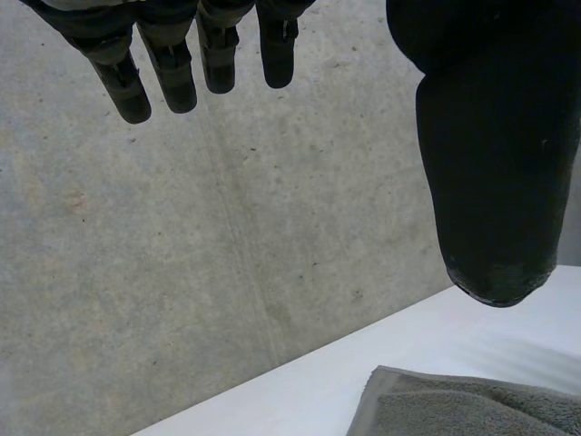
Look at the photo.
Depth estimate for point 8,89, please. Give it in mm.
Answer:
approx. 567 millimetres
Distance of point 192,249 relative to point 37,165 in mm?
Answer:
approx. 284 millimetres
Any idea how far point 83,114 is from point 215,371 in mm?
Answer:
approx. 512 millimetres
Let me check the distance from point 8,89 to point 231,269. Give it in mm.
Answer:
approx. 470 millimetres
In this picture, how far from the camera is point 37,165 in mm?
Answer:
approx. 576 millimetres
